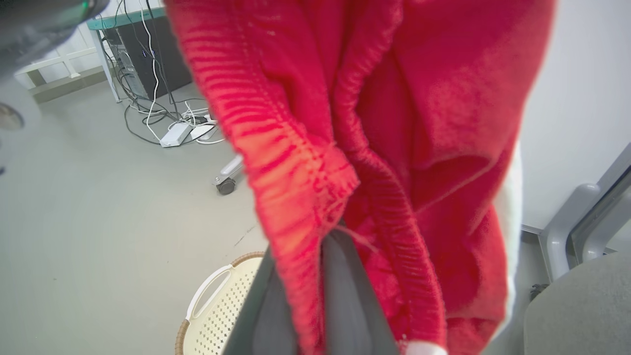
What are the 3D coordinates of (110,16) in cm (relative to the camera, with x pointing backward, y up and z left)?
(-121.6, 85.1, 107.4)

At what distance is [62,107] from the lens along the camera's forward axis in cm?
167.8

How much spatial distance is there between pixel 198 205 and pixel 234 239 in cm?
22.2

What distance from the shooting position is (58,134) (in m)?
1.350

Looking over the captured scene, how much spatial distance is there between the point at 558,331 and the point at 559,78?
0.413m

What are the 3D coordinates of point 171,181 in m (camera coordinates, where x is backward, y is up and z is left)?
(-0.948, -0.022, 0.561)

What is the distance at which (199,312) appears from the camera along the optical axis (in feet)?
1.412

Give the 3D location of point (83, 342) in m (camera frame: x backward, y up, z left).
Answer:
(-0.511, -0.377, 0.522)

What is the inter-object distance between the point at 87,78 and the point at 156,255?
2.201 meters

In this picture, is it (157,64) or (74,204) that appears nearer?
(74,204)

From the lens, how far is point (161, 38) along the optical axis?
1.513 m

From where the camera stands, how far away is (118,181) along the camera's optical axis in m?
0.969

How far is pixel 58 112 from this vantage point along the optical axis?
160.9 centimetres

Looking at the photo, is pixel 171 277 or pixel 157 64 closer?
pixel 171 277

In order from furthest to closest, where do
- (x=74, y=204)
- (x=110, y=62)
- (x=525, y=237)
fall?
(x=110, y=62) → (x=74, y=204) → (x=525, y=237)

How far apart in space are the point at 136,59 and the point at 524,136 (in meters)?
1.875

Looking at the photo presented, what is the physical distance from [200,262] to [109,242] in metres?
0.334

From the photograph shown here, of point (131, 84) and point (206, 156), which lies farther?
point (131, 84)

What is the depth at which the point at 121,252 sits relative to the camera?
0.703 m

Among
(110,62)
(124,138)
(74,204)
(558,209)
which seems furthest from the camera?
(110,62)

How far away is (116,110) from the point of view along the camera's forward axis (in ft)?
5.050

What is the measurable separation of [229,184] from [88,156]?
85.8cm

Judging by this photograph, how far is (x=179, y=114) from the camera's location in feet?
4.573
